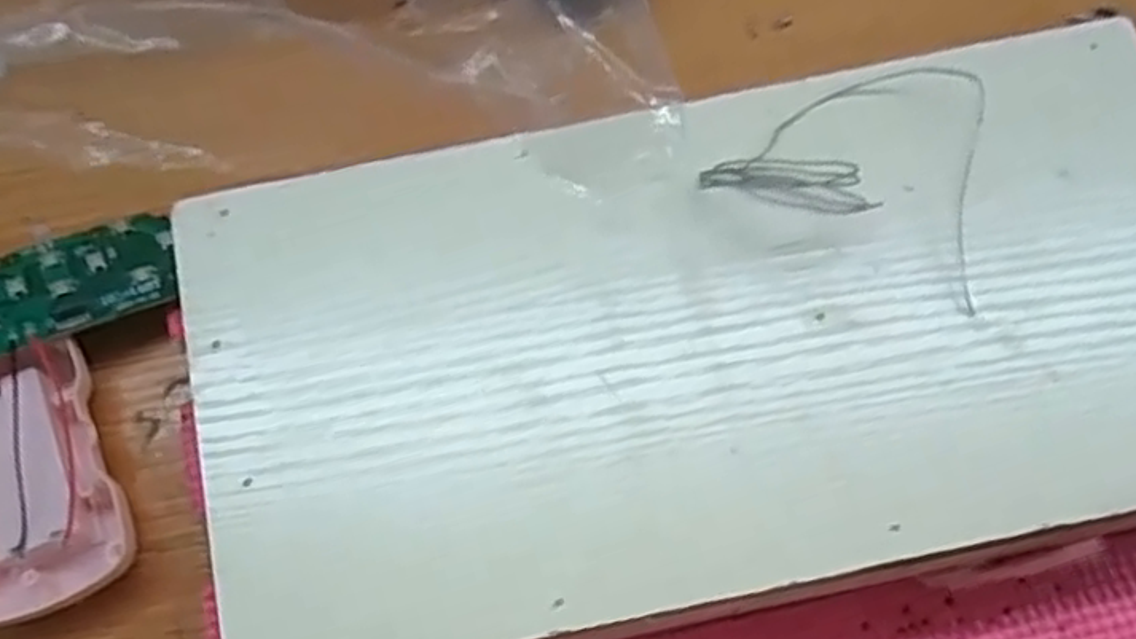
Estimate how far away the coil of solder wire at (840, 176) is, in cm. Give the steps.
Endpoints: (698, 185), (970, 185)
Physical span ≈ 7.1 cm
Span in pixels = 970 − 698 = 272 px
Focal length ≈ 980 px
Distance from the camera = focal length × physical span / span in pixels = 980 × 7.1 / 272 = 25.6 cm
